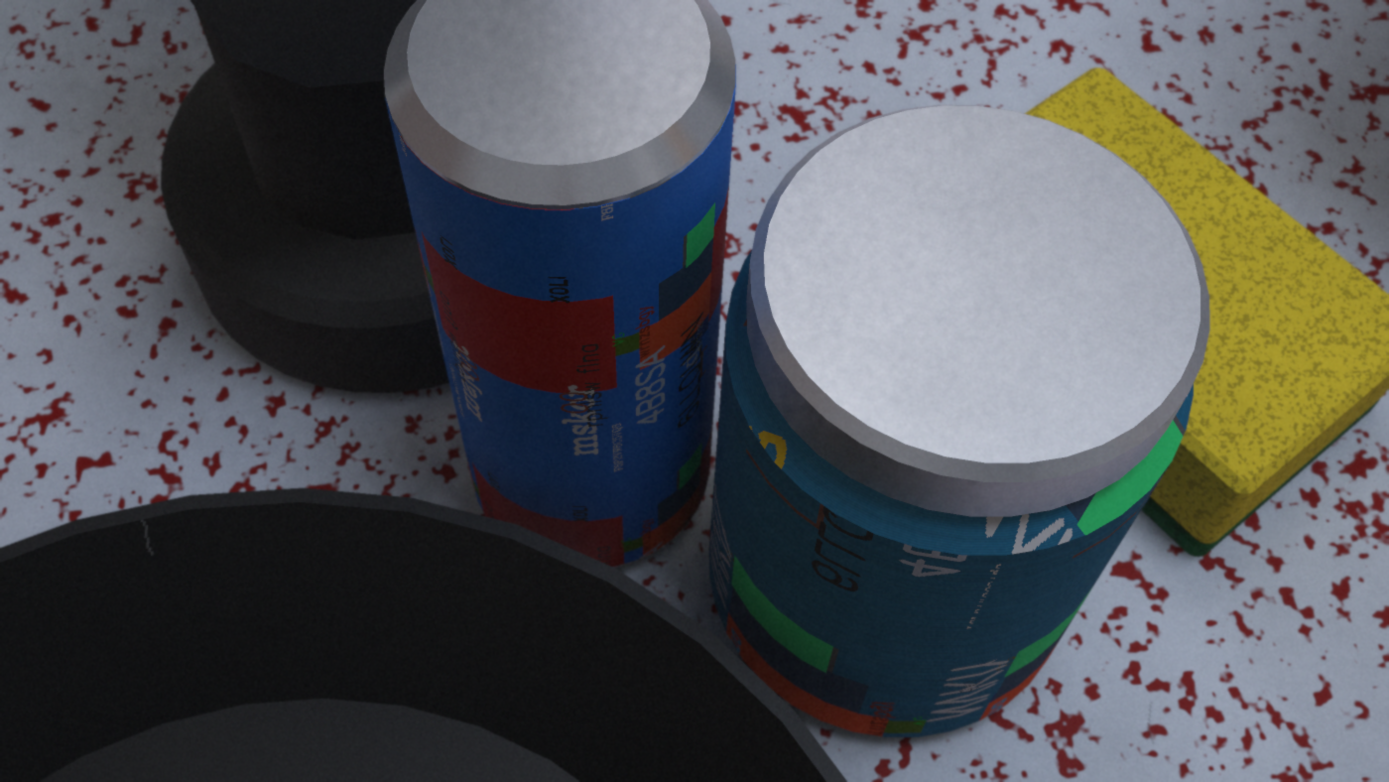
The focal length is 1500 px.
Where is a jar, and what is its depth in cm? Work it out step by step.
Location: (943, 409)
Opposite edges: (725, 337), (1144, 503)
Size in the image = √((1144 − 725)² + (503 − 337)²) = 451 px
Real size ≈ 7.1 cm
Distance = focal length × real size ÷ size in the image = 1500 × 7.1 ÷ 451 = 23.6 cm
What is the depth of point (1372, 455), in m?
0.34
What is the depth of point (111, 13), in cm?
40.6
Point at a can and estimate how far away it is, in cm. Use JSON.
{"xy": [573, 250], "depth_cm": 22.2}
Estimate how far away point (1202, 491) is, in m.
0.31
